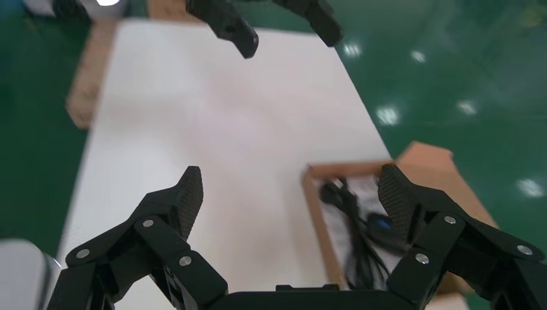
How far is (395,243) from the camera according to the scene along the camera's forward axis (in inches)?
18.25

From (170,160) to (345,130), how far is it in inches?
14.53

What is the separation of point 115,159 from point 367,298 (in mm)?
519

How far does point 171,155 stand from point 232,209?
0.15m

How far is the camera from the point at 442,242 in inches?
3.42

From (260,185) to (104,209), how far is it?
0.25m

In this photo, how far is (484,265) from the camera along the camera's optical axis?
9.3cm

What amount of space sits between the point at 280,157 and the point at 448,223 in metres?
0.46

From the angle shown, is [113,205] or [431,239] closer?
[431,239]

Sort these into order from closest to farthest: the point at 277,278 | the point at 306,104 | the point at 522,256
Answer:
1. the point at 522,256
2. the point at 277,278
3. the point at 306,104

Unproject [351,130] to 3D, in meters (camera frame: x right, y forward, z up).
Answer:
(0.171, 0.630, 0.063)

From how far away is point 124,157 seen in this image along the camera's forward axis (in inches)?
19.47

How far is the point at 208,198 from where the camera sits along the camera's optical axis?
0.47 metres

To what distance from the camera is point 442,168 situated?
0.56 metres

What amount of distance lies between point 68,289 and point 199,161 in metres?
0.45

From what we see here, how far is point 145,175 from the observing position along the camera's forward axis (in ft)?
1.58

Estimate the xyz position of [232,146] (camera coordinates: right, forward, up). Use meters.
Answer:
(-0.083, 0.547, 0.022)

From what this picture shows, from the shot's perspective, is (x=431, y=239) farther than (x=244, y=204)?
No

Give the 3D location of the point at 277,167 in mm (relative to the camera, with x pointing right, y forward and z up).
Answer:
(4, 533, -18)

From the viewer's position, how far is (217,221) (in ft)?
1.49

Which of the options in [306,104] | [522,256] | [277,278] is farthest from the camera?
[306,104]

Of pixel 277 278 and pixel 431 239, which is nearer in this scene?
pixel 431 239

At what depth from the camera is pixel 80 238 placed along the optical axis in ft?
1.34
